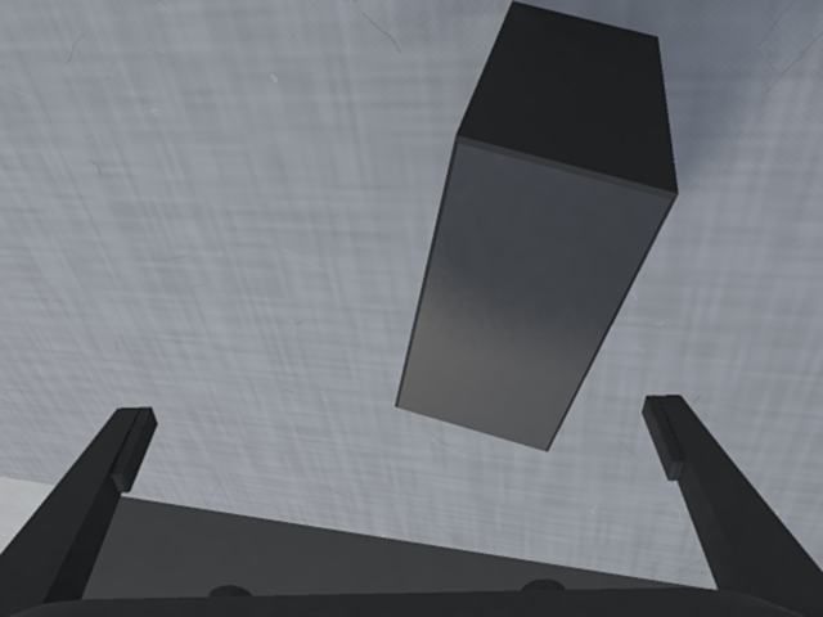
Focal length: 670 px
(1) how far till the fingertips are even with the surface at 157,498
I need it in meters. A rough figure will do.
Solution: 0.13
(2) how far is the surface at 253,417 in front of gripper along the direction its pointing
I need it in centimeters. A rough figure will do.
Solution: 11
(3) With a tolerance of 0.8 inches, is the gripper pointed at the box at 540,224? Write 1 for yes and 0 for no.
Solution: 0
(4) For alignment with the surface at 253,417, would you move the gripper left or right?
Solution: left
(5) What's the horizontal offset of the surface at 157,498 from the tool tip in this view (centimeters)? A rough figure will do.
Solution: 13 to the left
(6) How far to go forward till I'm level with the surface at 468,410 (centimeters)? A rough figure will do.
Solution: 1
